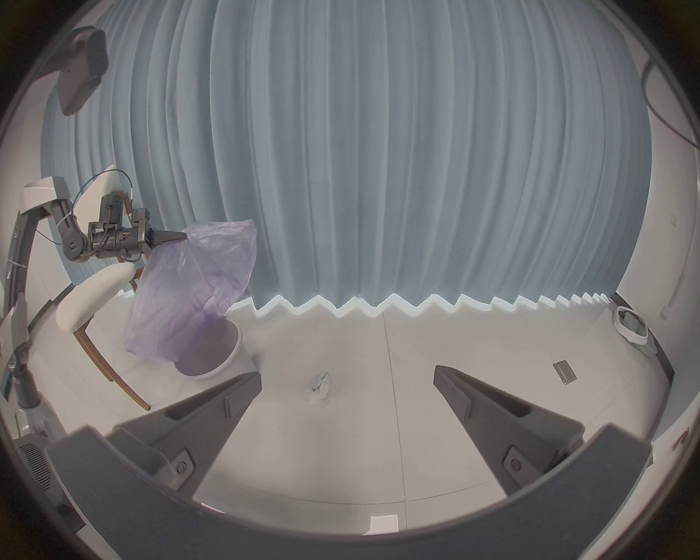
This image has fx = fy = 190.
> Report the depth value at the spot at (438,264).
The spot at (438,264) sits 78.9 centimeters from the camera.
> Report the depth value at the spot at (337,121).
The spot at (337,121) sits 48.9 centimeters from the camera.
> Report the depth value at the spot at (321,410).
The spot at (321,410) sits 52.0 centimeters from the camera.
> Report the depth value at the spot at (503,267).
The spot at (503,267) sits 75.2 centimeters from the camera.
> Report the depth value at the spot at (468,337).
The spot at (468,337) sits 73.0 centimeters from the camera.
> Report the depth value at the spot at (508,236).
The spot at (508,236) sits 66.8 centimeters from the camera.
